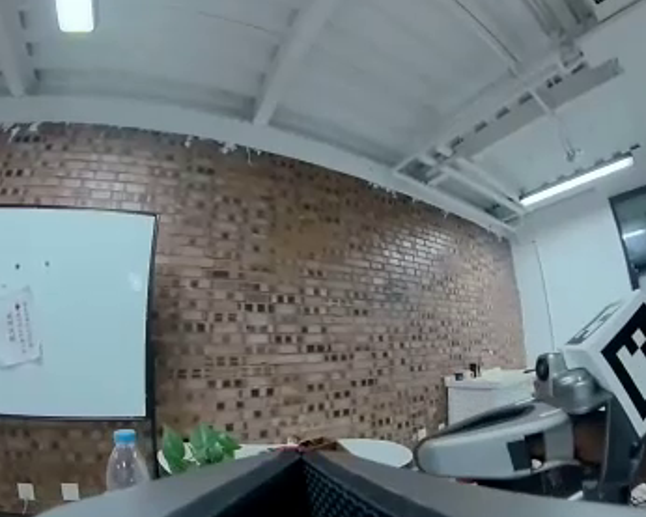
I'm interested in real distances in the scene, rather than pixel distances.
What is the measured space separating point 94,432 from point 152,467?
0.353 meters

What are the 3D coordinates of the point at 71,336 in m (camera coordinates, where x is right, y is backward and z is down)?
(-0.993, -0.837, 0.269)

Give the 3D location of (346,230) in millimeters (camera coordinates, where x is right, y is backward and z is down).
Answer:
(176, -2155, -213)

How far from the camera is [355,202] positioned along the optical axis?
2310mm

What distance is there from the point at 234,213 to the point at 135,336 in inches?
38.84

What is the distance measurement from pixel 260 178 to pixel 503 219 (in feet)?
11.275

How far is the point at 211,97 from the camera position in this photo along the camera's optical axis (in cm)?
197.5

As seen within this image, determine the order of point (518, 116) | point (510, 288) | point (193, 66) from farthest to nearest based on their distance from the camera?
point (510, 288) → point (518, 116) → point (193, 66)

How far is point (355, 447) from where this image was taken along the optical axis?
55.54 inches

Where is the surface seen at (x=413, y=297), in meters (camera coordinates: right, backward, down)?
(0.763, -2.313, 0.313)

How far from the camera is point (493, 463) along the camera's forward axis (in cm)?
12.9

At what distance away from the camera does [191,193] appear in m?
1.633

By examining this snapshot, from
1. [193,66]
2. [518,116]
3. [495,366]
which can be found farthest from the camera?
[495,366]

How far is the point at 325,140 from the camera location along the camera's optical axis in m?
2.540

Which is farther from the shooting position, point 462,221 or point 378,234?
point 462,221

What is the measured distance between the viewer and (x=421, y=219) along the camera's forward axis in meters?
2.710

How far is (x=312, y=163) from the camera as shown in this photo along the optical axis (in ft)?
7.302

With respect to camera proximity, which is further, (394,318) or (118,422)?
(394,318)

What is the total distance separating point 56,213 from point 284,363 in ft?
4.632

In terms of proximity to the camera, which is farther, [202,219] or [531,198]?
[531,198]

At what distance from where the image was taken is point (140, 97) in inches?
67.79

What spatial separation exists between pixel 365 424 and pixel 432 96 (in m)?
2.541

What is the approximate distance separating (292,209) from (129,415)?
5.114 ft
